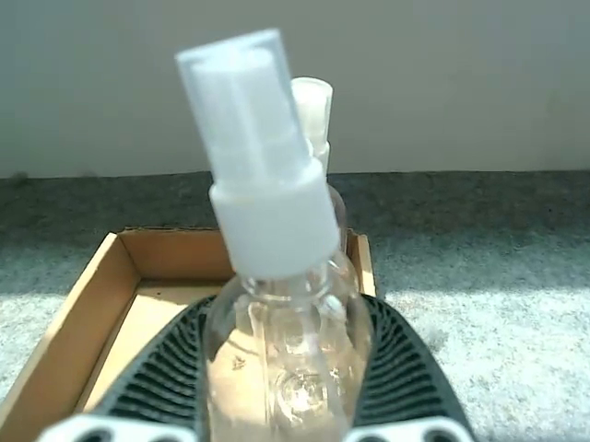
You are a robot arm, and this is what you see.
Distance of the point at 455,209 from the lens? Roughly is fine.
In camera coordinates, the point at 455,209 has a depth of 33 cm.
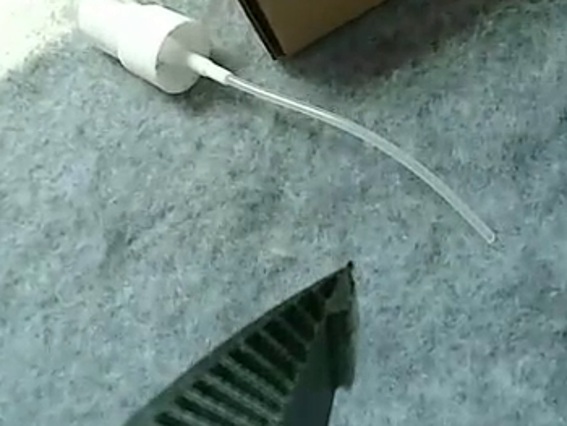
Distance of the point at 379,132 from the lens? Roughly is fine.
In camera coordinates, the point at 379,132 has a depth of 21 cm.
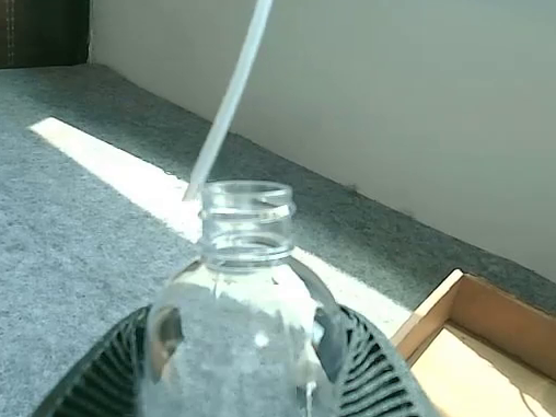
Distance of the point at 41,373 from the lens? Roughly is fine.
In camera coordinates, the point at 41,373 has a depth of 26 cm.
